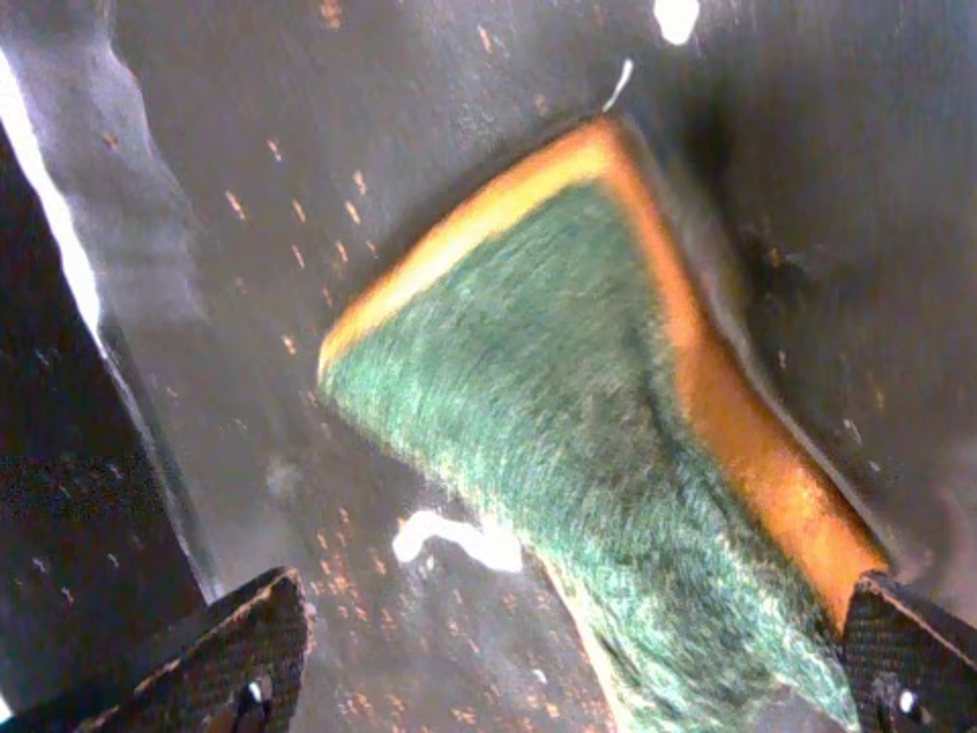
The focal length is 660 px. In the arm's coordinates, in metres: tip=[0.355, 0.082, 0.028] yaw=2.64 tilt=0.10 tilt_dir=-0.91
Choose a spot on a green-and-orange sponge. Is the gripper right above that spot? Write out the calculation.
Green-and-orange sponge: pixel (579, 410)
Spot straight below the gripper: (582, 523)
Gap right in the picture ≈ -0.001 m
Gap up in the picture ≈ 0.019 m
Picture right, in the arm's axes = (cos(yaw), sin(yaw)) = (cos(2.64), sin(2.64)) = (-0.877, 0.481)
Picture up, in the arm's axes = (-sin(yaw), cos(yaw)) = (-0.481, -0.877)
Move = gap right × picture right + gap up × picture up = -0.001 × (-0.877, 0.481) + 0.019 × (-0.481, -0.877) = (-0.008, -0.017) m
Goal = tip + move = (0.355, 0.082) + (-0.008, -0.017) = (0.347, 0.065) m
Length of the move = √((-0.008)² + (-0.017)²) = 0.019 m
Lined up (within 0.02 m)? 0.019 < 0.02, so yes
